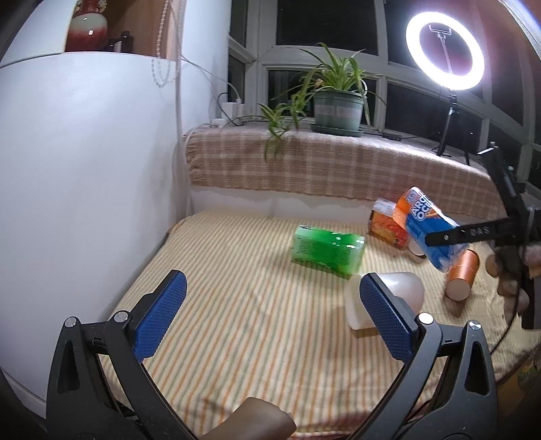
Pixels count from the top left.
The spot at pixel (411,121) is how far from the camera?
37.5 inches
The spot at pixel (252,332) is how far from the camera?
9.3 inches
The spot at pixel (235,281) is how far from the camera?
12.4 inches
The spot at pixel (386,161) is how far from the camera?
15.7 inches
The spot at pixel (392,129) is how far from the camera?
39.7 inches
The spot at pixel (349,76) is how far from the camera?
16.5 inches
